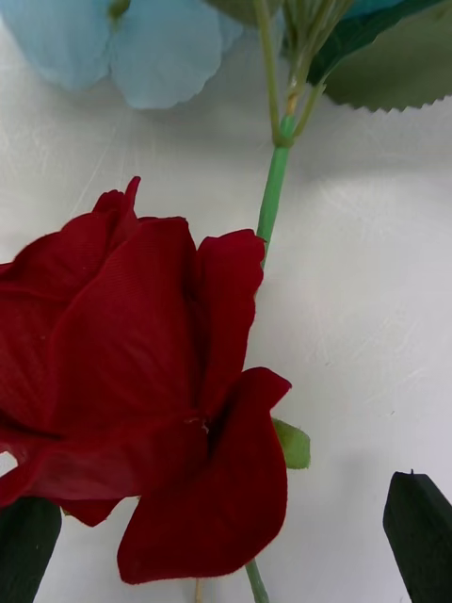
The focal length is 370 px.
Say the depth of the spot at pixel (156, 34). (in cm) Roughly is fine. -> 11
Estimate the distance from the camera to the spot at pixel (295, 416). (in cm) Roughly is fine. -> 15
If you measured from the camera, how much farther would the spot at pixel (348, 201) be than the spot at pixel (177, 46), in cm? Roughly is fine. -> 3
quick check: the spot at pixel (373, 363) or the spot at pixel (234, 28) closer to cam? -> spot at pixel (234, 28)
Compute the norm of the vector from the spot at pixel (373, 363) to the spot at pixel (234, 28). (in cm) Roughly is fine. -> 13
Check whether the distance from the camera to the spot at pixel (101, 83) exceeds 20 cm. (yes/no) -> No.
